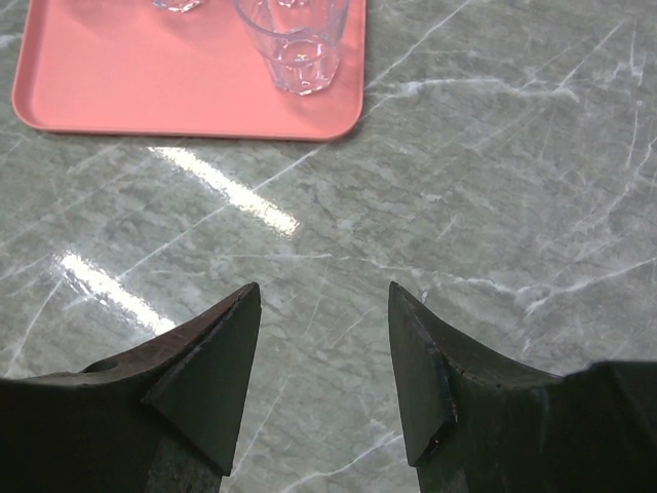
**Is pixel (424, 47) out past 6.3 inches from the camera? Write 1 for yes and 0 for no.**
1

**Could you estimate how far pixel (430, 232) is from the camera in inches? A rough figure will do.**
approximately 13 inches

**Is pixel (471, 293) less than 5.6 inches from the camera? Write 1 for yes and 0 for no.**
0

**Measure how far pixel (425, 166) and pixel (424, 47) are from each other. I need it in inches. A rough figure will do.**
approximately 5 inches

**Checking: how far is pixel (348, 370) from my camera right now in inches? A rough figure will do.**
approximately 13 inches

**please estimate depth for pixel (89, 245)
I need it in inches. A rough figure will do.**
approximately 13 inches

